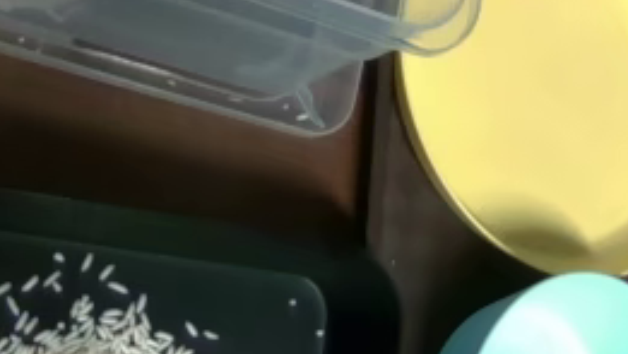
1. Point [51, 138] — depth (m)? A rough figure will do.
0.27 m
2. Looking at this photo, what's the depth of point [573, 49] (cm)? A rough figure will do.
38 cm
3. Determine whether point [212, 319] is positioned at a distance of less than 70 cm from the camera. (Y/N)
Y
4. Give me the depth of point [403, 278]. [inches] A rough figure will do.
13 in
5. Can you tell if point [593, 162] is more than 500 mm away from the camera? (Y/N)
N
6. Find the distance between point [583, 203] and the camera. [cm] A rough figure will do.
37 cm
